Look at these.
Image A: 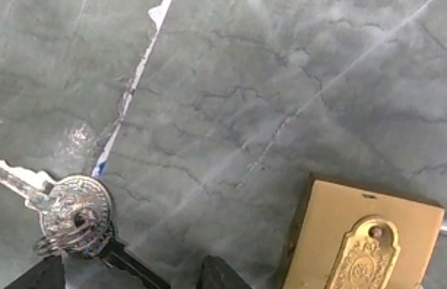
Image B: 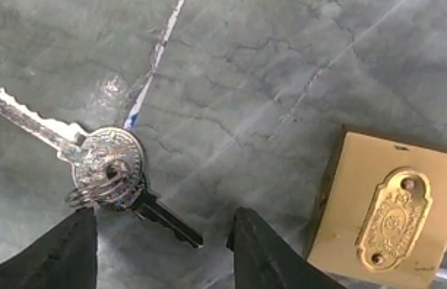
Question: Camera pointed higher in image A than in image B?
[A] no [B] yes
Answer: B

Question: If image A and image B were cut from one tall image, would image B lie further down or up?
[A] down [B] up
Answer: A

